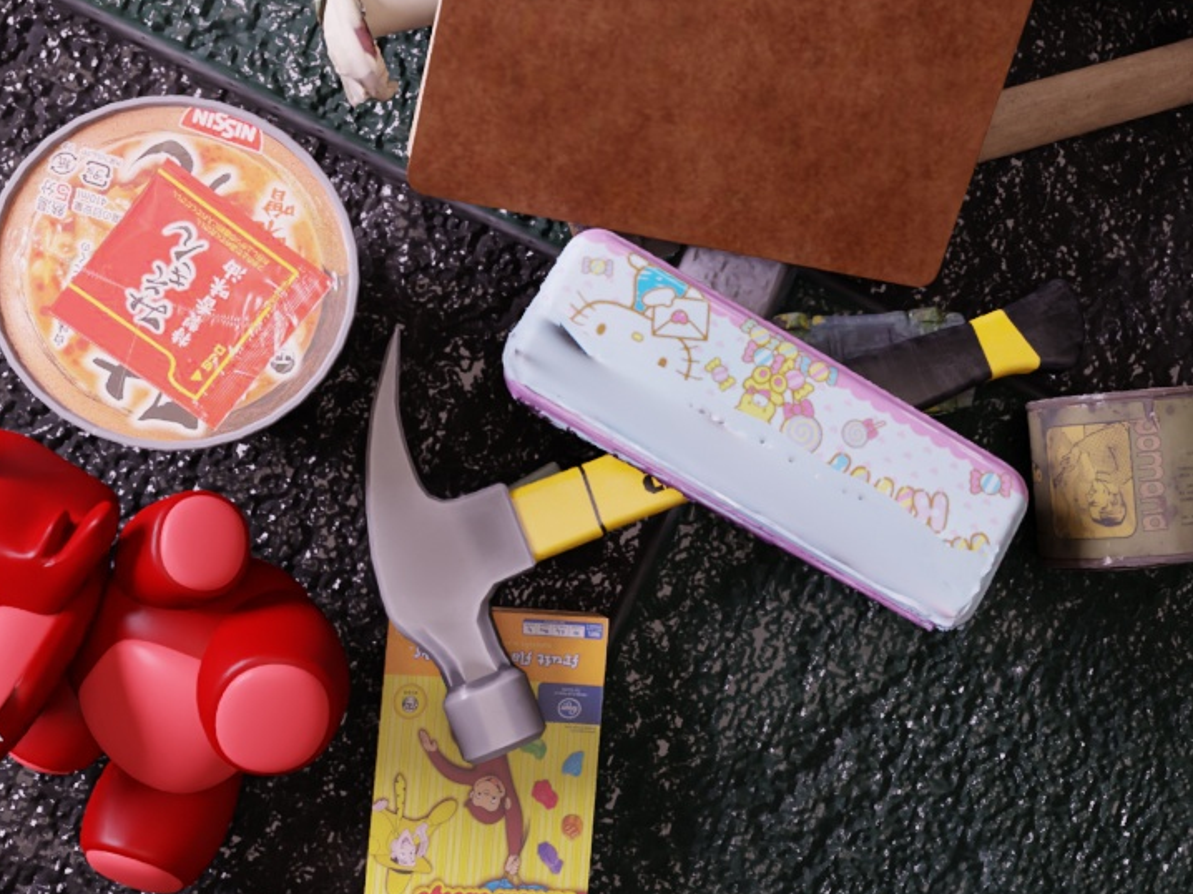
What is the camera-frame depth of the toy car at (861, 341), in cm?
67.9
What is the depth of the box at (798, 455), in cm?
60.5
